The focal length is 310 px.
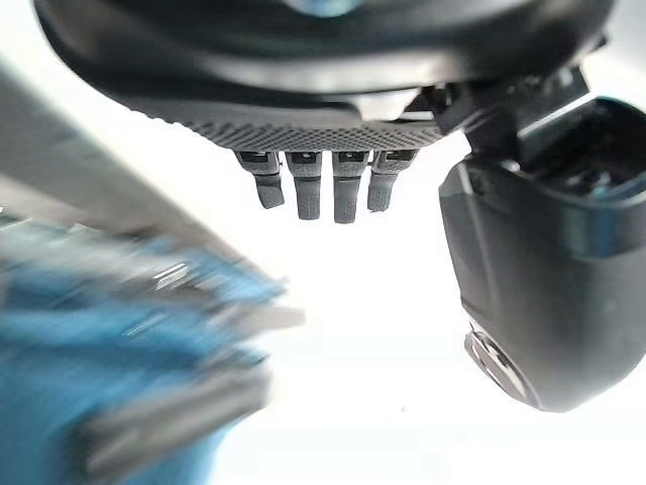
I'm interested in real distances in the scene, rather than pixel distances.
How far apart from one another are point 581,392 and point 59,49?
0.121 metres

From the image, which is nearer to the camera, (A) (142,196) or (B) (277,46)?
(B) (277,46)

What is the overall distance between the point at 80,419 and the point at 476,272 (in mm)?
229

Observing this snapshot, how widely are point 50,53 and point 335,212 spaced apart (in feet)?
0.610

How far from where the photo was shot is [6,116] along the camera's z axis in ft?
0.579

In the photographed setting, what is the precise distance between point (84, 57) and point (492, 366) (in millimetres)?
117

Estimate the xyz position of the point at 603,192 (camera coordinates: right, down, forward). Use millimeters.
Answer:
(41, -10, 48)

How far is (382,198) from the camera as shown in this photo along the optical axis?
0.571 ft

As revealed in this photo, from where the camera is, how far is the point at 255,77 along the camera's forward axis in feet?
0.159

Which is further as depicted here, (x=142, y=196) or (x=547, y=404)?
(x=142, y=196)

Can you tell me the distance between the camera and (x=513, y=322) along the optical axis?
75 millimetres

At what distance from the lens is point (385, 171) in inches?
5.65

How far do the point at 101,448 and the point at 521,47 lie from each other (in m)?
0.252

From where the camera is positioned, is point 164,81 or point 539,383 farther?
point 539,383

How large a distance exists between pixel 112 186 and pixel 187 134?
0.071 metres

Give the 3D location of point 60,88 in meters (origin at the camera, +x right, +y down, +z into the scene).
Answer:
(-0.168, -0.100, 0.183)

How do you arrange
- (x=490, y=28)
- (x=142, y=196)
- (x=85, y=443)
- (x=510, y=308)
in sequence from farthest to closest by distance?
1. (x=142, y=196)
2. (x=85, y=443)
3. (x=510, y=308)
4. (x=490, y=28)

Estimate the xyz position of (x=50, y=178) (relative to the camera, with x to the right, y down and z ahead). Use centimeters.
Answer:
(-20.1, -5.3, 21.4)

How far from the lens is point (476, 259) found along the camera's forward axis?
0.245ft

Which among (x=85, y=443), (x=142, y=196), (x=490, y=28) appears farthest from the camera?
(x=142, y=196)

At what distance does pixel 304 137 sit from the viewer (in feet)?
0.248

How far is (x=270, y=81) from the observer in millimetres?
49

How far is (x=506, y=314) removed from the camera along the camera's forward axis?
76mm
